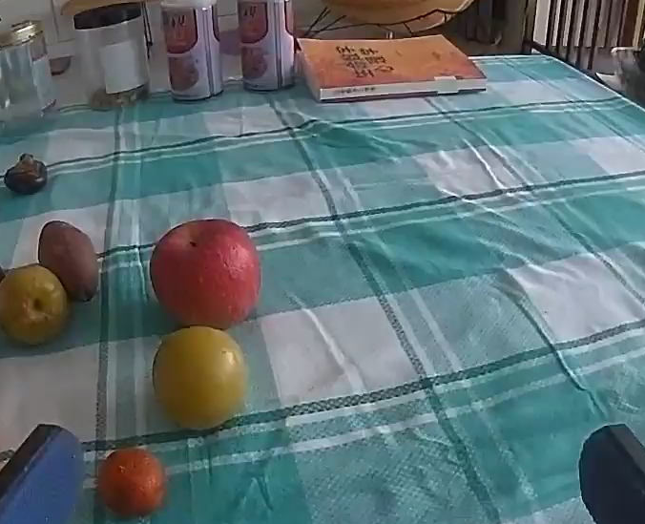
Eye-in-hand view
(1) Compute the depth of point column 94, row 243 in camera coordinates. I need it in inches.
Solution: I'd estimate 16.8 in.
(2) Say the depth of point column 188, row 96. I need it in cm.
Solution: Its depth is about 65.2 cm.
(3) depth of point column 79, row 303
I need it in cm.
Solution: It's about 37.0 cm away.
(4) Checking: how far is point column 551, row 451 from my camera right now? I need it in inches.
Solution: Close to 10.6 in.
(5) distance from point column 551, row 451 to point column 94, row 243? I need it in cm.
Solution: About 34.6 cm apart.
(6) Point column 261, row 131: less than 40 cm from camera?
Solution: No.
